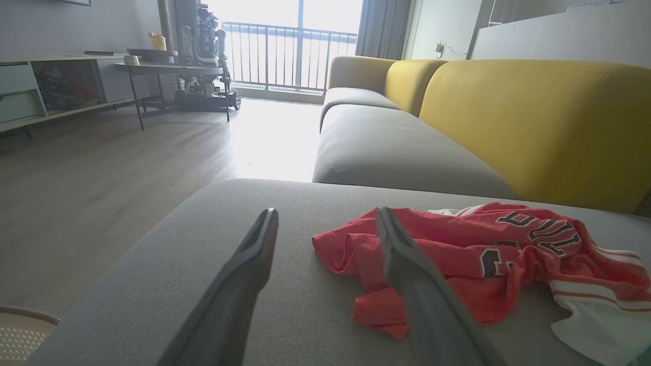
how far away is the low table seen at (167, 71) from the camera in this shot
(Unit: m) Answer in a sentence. In camera coordinates, the low table seen at (167, 71) has a depth of 1.87 m.
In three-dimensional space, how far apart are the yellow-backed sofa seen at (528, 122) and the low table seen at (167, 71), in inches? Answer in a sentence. The straight-line distance between the yellow-backed sofa seen at (528, 122) and the low table seen at (167, 71) is 88 in.
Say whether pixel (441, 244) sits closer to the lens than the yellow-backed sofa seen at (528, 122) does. Yes
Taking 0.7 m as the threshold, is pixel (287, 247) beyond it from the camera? No
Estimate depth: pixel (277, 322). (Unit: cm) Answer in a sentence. Relative to the camera, pixel (277, 322) sits at a depth of 23 cm.
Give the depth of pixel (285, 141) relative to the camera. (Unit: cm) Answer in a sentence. The z-distance from the camera to pixel (285, 141) is 193 cm.
